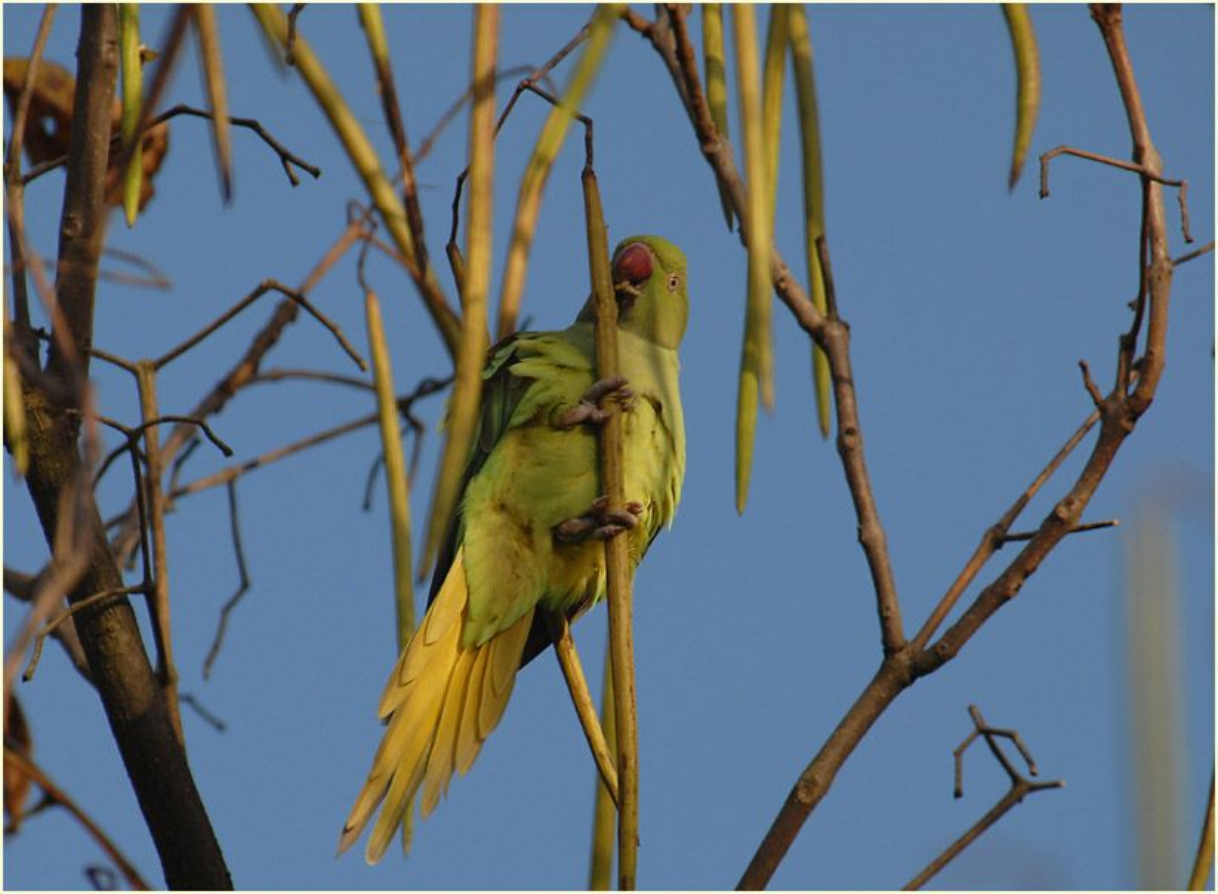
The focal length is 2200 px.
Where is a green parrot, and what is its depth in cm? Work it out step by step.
Pixel: (530, 529)
Edge pixels: (370, 862), (672, 244)
Apparent size = sqrt((672 - 370)**2 + (862 - 244)**2) = 688 px
Real size ~ 31.0 cm
Distance from the camera = focal length * real size / apparent size = 2200 * 31.0 / 688 = 99.1 cm
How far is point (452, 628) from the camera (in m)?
0.972
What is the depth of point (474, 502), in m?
0.997
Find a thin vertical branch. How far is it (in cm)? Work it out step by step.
Pixel: (157, 540)
Edge pixels: (145, 360), (178, 739)
Apparent size = sqrt((178 - 145)**2 + (739 - 360)**2) = 380 px
Real size ~ 14.5 cm
Distance from the camera = focal length * real size / apparent size = 2200 * 14.5 / 380 = 83.9 cm
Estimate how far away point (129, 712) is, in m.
0.805
